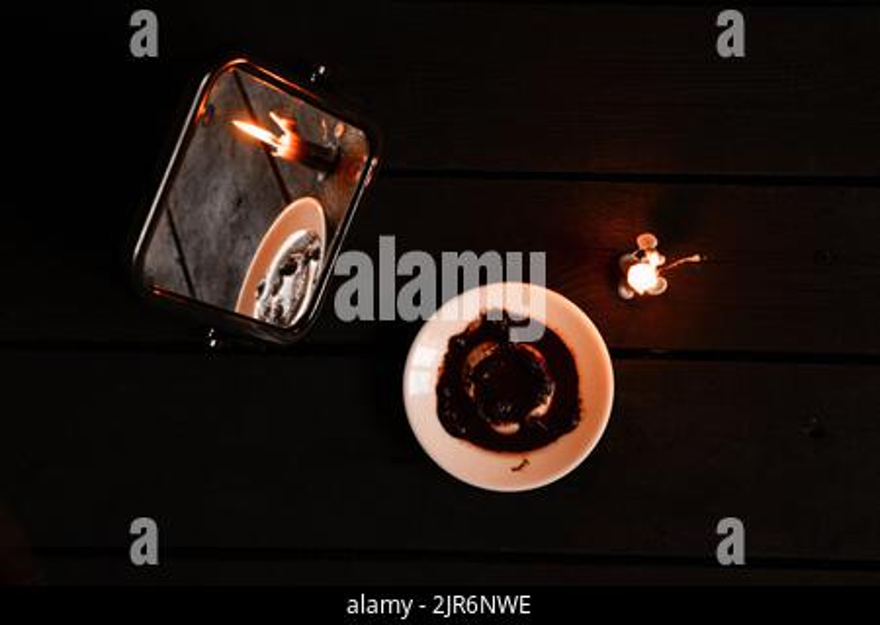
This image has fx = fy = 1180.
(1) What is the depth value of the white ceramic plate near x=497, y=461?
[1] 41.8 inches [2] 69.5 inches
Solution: [1]
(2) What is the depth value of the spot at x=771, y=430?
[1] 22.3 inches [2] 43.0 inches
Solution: [2]
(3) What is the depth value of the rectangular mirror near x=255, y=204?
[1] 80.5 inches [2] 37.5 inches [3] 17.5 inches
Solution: [2]
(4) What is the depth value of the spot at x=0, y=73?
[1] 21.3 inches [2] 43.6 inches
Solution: [2]
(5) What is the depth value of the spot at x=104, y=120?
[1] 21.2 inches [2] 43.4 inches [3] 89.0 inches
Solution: [2]
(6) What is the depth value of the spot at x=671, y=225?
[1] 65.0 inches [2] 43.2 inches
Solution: [2]
